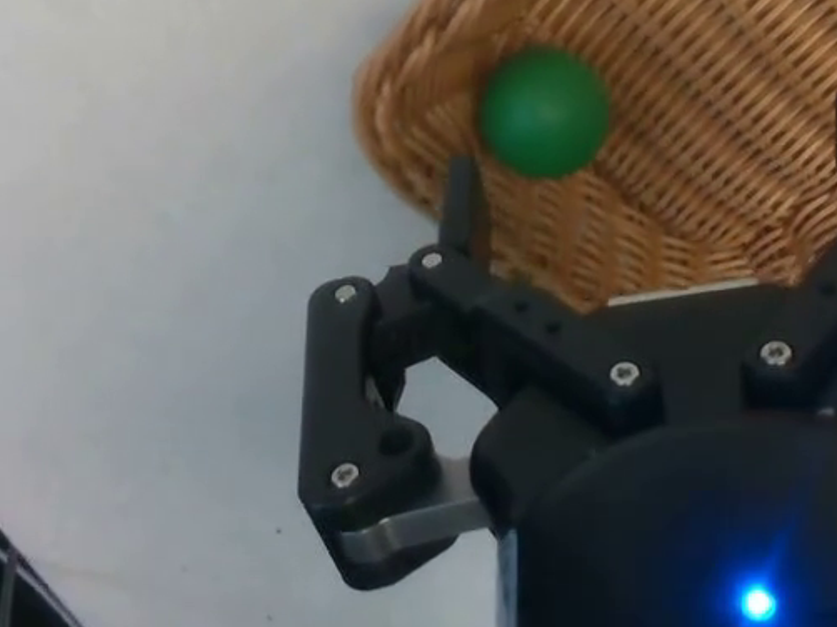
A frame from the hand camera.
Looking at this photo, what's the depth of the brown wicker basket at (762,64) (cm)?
35 centimeters.
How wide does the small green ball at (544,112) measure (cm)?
4 centimeters.
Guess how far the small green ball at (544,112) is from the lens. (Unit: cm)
33 centimeters.
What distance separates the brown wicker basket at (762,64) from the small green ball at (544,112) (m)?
0.08 meters.
